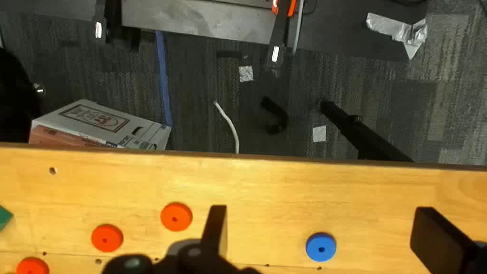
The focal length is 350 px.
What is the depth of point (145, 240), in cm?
44.2
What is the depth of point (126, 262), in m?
0.10
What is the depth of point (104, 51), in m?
1.19
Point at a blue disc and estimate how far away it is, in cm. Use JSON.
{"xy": [320, 247], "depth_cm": 43.0}
